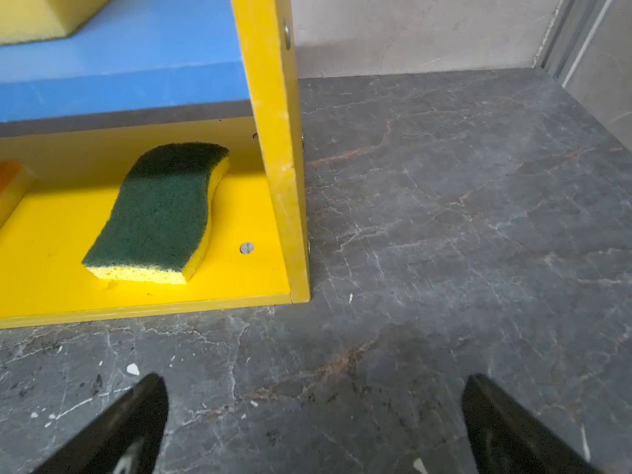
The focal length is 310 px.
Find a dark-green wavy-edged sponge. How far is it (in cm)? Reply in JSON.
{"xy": [151, 243], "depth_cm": 19.6}
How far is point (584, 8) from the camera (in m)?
0.36
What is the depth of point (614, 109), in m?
0.35
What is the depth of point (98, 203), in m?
0.25
